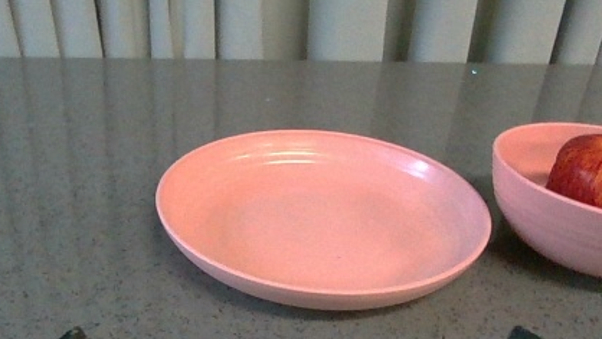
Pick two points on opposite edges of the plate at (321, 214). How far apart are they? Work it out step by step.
True span ≈ 18.5 cm
Opposite edges: (160, 219), (490, 219)
Span in the image = 490 - 160 = 330 px
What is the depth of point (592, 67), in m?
0.71
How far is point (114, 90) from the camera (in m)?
0.60
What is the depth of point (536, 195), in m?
0.30
